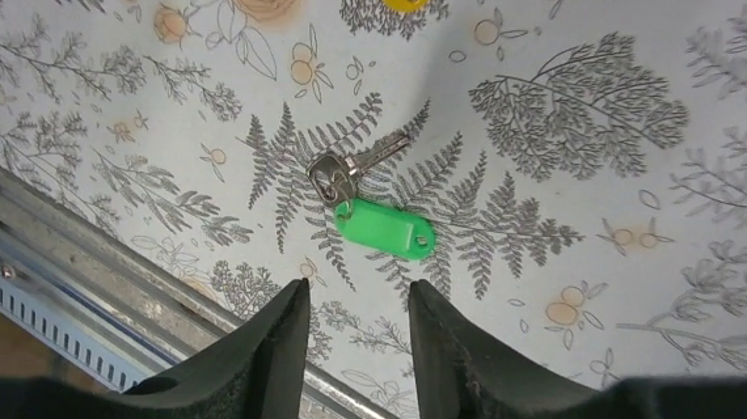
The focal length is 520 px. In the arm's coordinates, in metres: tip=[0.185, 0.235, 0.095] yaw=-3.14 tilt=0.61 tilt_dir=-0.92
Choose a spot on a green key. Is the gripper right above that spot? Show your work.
Green key: pixel (391, 231)
Going straight down, the gripper lands at: (440, 196)
Gap right in the image ≈ -0.021 m
Gap up in the image ≈ -0.019 m
Image right, in the arm's axes = (cos(yaw), sin(yaw)) = (cos(-3.14), sin(-3.14)) = (-1.000, -0.002)
Image up, in the arm's axes = (-sin(yaw), cos(yaw)) = (0.002, -1.000)
Move = gap right × image right + gap up × image up = -0.021 × (-1.000, -0.002) + (-0.019) × (0.002, -1.000) = (0.021, 0.019) m
New position = tip + move = (0.185, 0.235) + (0.021, 0.019) = (0.206, 0.254) m
Distance to move = √(0.021² + 0.019²) = 0.028 m
Lined up (within 0.02 m)? 0.028 ≥ 0.02, so no
